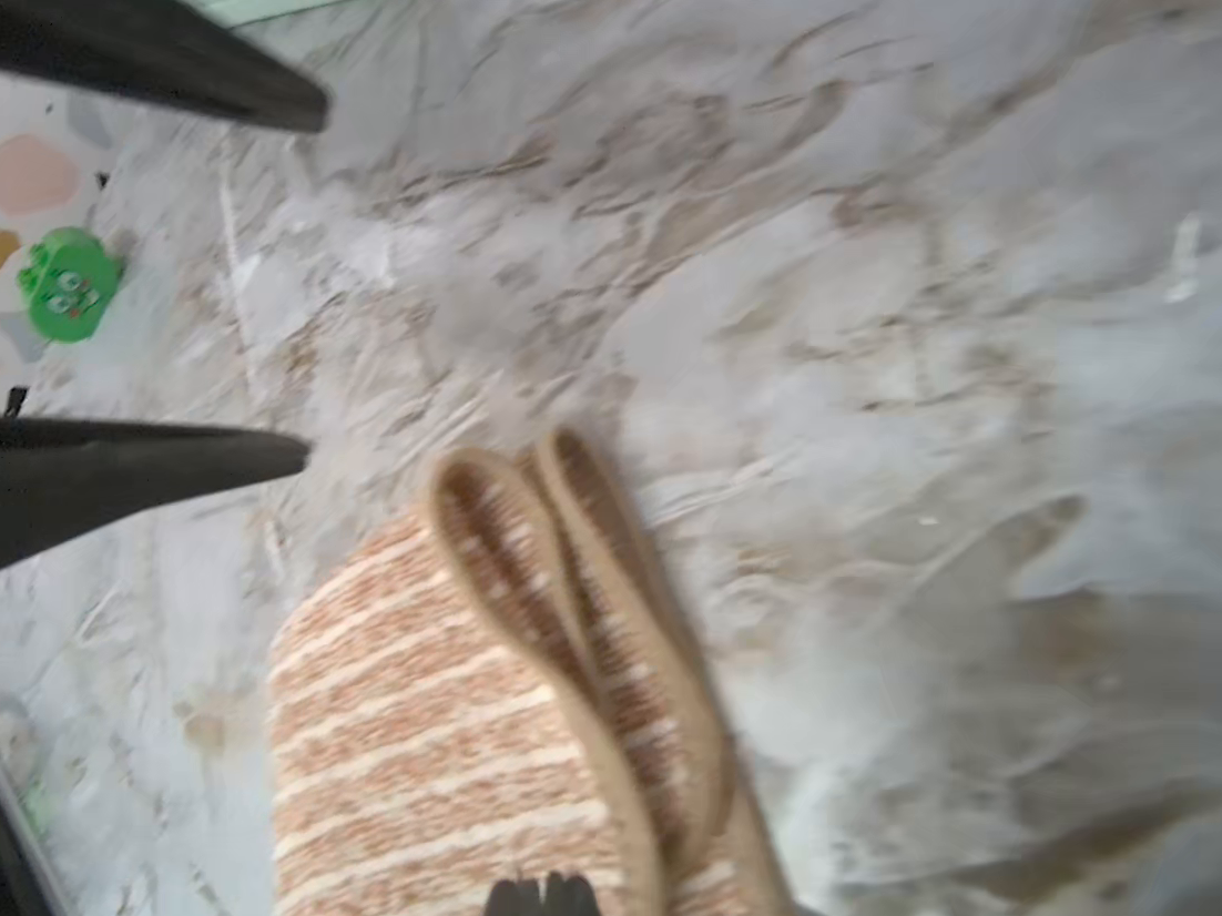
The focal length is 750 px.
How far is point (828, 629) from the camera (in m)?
0.163
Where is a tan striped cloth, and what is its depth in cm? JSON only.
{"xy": [497, 730], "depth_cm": 17.8}
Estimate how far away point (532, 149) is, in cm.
26.1
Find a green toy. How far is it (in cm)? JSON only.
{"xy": [68, 277], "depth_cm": 45.4}
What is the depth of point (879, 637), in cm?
15.6
